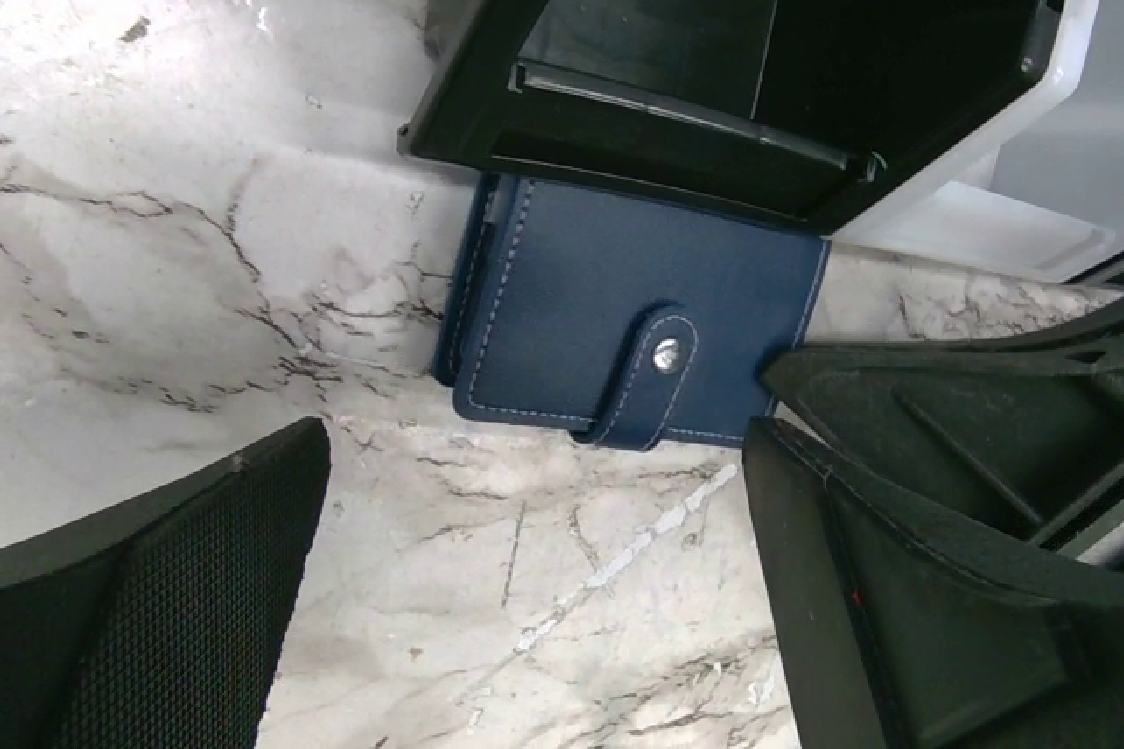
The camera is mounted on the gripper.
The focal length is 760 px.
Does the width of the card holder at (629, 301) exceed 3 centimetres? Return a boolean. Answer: true
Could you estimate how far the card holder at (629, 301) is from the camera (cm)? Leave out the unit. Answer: 19.2
